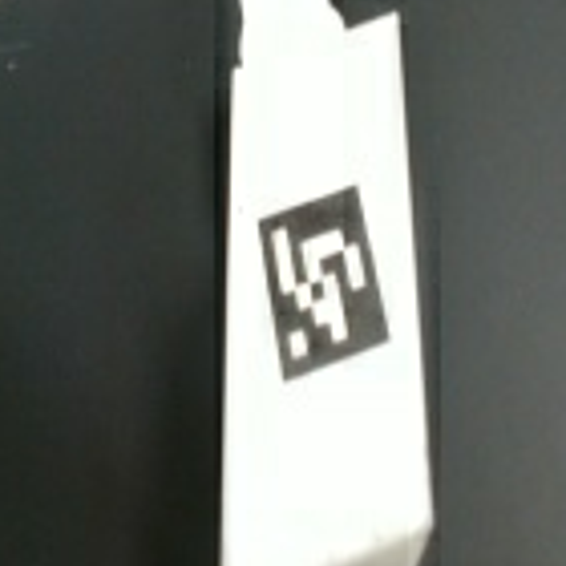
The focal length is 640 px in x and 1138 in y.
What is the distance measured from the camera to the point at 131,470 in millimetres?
141

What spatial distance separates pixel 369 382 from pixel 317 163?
0.089ft

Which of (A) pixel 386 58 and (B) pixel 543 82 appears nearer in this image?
(A) pixel 386 58

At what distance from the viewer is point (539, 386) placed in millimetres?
148

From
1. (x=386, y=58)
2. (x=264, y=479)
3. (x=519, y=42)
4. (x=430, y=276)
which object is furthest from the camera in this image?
(x=519, y=42)

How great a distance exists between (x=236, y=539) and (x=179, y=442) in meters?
0.045

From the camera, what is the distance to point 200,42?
0.575 feet

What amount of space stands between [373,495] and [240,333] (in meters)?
0.028

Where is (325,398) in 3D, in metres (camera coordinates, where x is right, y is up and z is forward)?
(0.007, -0.011, 0.108)

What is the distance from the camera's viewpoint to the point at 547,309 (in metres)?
0.154

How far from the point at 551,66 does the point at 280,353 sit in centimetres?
10.6

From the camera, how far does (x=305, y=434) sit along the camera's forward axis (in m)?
0.106

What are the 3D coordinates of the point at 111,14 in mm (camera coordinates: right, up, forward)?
(-47, 42, 178)

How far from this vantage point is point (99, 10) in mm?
178

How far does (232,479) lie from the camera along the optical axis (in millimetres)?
103

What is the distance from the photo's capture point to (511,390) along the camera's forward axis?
148 millimetres

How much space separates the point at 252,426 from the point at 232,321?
0.012 metres

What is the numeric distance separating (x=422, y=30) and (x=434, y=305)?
0.049m

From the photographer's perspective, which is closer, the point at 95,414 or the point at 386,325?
the point at 386,325

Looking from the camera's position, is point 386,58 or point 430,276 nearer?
point 386,58

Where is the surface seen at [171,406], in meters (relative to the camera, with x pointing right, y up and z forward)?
(-0.025, -0.016, 0.145)

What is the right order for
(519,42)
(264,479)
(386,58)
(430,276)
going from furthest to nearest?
(519,42) > (430,276) > (386,58) > (264,479)

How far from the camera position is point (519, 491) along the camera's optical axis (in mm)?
141
